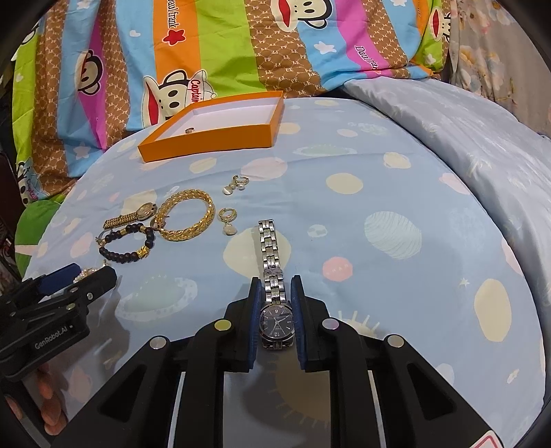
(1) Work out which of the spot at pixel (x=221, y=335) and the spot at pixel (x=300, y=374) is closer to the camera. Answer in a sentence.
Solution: That's the spot at pixel (x=221, y=335).
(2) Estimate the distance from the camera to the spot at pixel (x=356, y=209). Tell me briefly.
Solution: Approximately 171 millimetres.
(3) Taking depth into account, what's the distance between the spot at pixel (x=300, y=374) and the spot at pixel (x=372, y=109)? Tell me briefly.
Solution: Around 455 millimetres, point to point.
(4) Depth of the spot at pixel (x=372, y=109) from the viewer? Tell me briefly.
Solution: About 353 millimetres from the camera.
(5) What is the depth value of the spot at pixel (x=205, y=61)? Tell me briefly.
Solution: Close to 419 millimetres.
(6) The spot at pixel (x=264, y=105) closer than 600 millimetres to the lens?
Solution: yes
